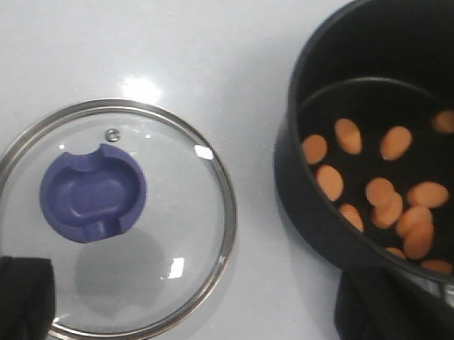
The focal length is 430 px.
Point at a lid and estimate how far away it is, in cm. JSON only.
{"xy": [111, 189], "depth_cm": 25.9}
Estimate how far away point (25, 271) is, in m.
0.096
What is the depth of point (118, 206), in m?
0.253
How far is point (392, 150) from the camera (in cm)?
31.4
